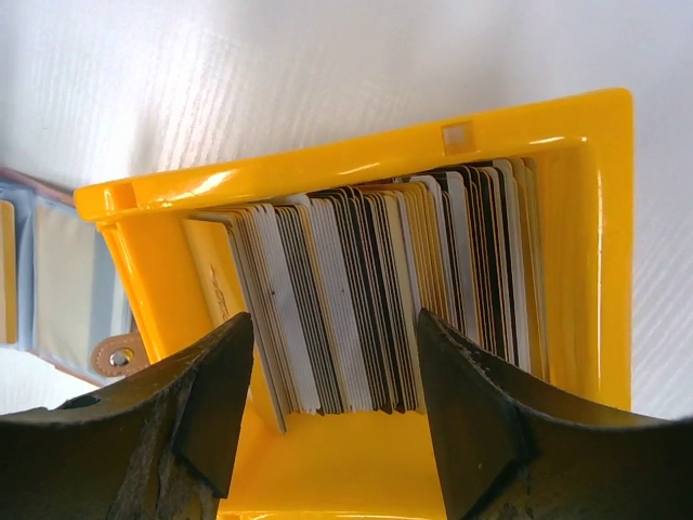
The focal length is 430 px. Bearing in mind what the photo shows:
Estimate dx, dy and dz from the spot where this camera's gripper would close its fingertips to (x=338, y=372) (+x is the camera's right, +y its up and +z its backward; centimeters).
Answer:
(0.1, -2.3, -1.9)

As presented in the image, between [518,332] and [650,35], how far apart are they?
111 mm

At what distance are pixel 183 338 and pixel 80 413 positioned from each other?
9.7cm

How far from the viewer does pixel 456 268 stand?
14.6 cm

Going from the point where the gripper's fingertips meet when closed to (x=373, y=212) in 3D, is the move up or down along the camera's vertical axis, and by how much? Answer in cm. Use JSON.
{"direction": "up", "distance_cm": 3.7}

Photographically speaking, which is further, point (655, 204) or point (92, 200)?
point (655, 204)

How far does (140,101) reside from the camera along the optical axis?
18.8 centimetres

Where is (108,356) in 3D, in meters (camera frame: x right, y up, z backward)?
(-0.121, -0.048, -0.215)

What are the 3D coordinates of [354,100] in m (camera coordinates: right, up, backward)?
(0.003, 0.066, -0.170)

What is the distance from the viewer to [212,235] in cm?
15.8

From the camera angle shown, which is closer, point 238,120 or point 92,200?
point 92,200

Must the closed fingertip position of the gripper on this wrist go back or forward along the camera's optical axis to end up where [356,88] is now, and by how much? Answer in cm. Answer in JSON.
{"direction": "forward", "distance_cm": 1.9}

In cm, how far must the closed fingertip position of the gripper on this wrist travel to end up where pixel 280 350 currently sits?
3.3

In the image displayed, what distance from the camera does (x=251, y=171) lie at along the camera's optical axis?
4.54 inches

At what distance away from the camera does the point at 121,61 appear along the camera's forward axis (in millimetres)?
185

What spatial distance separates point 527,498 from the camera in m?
0.07

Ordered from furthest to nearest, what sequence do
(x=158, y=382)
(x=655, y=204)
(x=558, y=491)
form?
(x=655, y=204) → (x=158, y=382) → (x=558, y=491)

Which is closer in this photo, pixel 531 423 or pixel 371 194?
pixel 531 423

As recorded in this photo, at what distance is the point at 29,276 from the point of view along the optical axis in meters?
0.22

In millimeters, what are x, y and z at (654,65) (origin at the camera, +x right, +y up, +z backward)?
(107, 69, -146)

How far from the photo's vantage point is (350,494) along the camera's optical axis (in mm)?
147

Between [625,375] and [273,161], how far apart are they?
11.4 cm

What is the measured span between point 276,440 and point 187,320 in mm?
61

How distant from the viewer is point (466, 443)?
0.09 meters

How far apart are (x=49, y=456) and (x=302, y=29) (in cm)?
16.5

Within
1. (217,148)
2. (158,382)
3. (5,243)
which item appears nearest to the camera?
(158,382)

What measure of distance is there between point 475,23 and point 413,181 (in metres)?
0.07
